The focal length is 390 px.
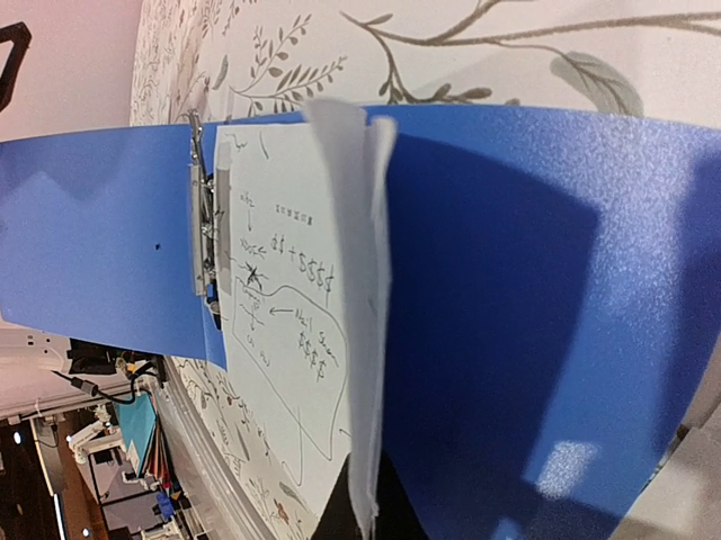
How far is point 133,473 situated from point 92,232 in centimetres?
396.0

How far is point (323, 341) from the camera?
0.416ft

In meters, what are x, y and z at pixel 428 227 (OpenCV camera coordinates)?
(0.016, -0.010, 0.092)

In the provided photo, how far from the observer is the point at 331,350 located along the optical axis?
0.408 feet

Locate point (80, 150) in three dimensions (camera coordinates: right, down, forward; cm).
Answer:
(-18.8, -7.8, 20.0)

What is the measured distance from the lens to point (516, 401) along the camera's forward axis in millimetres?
77

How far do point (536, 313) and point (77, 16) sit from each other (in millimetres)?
814

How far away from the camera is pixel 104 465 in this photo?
3.017 metres

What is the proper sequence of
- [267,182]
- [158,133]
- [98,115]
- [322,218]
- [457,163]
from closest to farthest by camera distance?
[457,163]
[322,218]
[267,182]
[158,133]
[98,115]

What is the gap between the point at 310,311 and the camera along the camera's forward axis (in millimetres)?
132

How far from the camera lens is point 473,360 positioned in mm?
86

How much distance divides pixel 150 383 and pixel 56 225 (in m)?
0.708

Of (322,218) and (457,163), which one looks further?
(322,218)

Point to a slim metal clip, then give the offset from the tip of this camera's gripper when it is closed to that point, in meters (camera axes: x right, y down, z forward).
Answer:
[204,215], offset (-0.084, -0.080, 0.096)

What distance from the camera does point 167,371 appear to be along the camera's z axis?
0.492 metres

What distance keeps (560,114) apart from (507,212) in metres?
0.023

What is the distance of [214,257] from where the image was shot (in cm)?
19.7

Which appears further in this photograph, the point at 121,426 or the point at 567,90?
the point at 121,426
